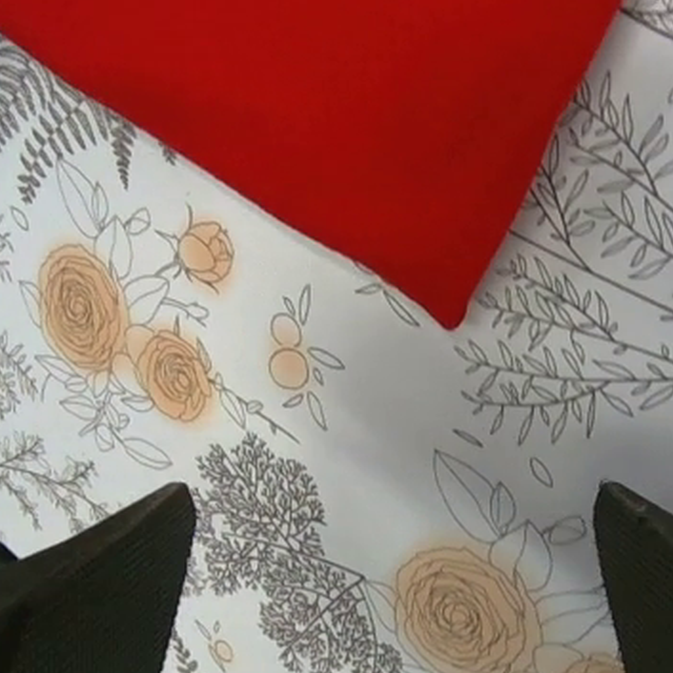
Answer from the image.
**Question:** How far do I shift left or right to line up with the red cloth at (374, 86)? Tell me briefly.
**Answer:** From here, 0.4 cm to the left.

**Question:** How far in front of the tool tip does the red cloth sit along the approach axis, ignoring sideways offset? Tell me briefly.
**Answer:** Approx. 7.4 cm.

